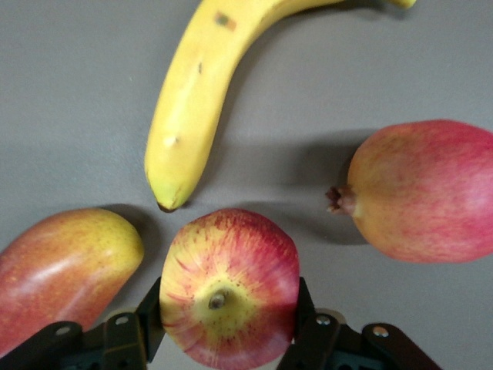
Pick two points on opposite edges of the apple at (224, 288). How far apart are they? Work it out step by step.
True size ≈ 6.0 cm
Opposite edges: (161, 282), (297, 296)
Size in pixels = √((297 - 161)² + (296 - 282)²) = 137 px
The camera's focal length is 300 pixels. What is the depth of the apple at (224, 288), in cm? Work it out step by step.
Depth = focal length · true size / size in pixels = 300 · 6.0 / 137 = 13.1 cm
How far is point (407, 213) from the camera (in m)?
0.129
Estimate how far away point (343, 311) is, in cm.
19.9
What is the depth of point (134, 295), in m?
0.203
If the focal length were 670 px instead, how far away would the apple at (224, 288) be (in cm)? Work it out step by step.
Depth = focal length · true size / size in pixels = 670 · 6.0 / 137 = 29.3 cm
